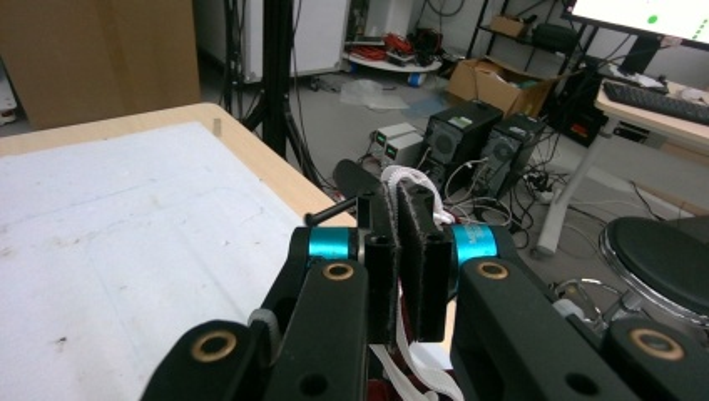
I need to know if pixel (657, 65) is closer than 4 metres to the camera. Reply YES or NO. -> YES
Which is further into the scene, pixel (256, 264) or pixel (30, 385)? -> Pixel (256, 264)
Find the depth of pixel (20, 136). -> ~0.52 metres
